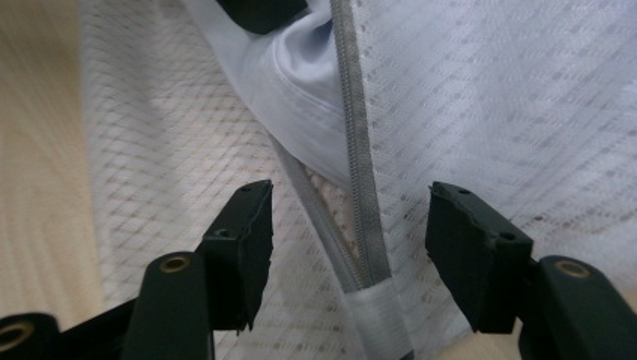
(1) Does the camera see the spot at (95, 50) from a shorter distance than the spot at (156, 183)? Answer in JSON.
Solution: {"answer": false}
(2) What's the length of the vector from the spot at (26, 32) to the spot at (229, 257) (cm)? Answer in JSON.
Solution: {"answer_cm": 19.9}
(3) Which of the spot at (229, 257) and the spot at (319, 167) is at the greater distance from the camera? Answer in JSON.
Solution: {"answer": "spot at (319, 167)"}
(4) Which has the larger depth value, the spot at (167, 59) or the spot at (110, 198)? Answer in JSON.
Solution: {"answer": "spot at (167, 59)"}
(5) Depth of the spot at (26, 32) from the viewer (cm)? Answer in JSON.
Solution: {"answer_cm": 17.4}
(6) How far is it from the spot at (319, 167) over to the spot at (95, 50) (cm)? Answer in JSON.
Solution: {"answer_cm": 14.2}
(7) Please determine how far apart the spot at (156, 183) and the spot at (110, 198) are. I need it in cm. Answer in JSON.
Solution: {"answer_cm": 2.0}
